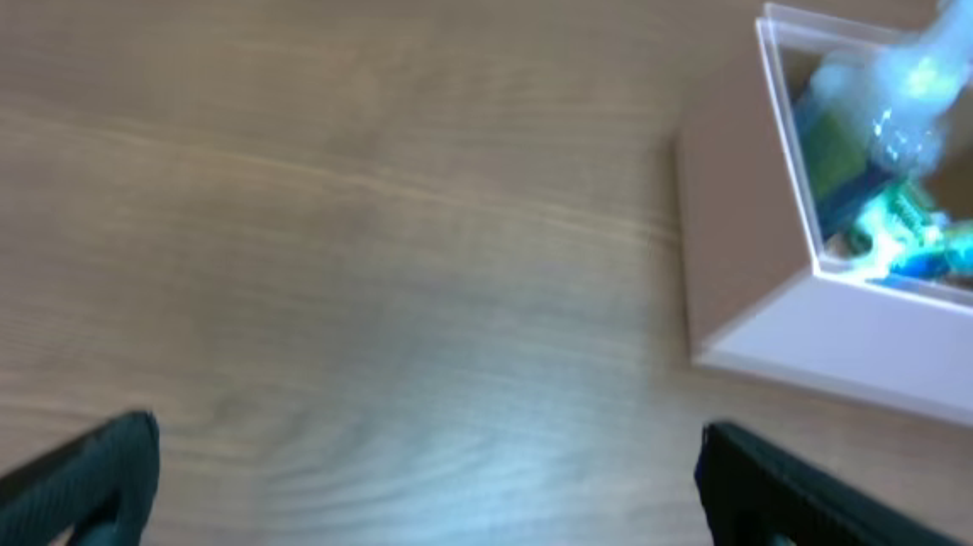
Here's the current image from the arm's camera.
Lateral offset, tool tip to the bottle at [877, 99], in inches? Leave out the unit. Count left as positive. -9.0
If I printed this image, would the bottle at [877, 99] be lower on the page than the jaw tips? no
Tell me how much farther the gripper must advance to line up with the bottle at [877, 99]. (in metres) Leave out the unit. 0.212
